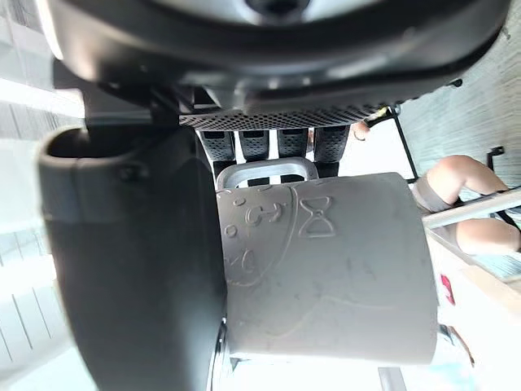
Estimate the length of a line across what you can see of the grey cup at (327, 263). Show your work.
True size ≈ 5.6 cm
Endpoints: (327, 177), (327, 357)
Size in the image = 357 - 177 = 180 px
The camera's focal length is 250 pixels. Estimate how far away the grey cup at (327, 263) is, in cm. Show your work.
Distance from the camera = focal length * true size / size in the image = 250 * 5.6 / 180 = 7.8 cm
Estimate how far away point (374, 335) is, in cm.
7.0
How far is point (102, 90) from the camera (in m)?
0.048
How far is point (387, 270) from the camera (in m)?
0.072
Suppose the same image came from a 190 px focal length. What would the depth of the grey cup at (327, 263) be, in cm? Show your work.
Distance from the camera = focal length * true size / size in the image = 190 * 5.6 / 180 = 5.9 cm
